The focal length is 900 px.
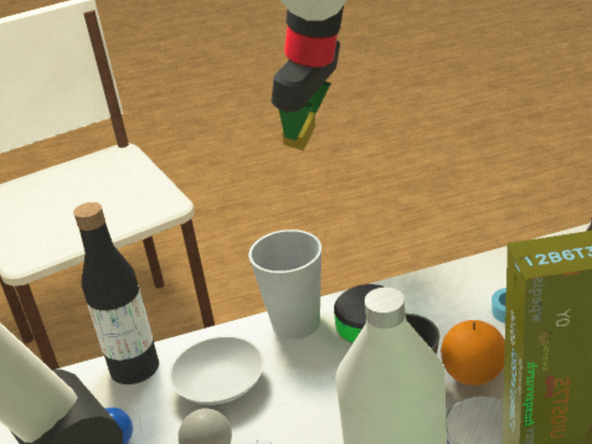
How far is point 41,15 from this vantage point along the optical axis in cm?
210.9

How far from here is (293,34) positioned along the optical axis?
108.8 centimetres

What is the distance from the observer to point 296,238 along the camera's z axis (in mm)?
1114

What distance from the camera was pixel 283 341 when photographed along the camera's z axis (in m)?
1.115

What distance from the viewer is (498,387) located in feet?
3.295

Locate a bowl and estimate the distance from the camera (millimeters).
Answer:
(216, 370), 1081 millimeters

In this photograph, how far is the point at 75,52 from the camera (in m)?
2.186

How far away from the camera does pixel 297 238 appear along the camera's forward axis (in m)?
1.114

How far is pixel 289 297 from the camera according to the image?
1068 mm

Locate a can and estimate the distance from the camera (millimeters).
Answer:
[475,434], 906 millimeters
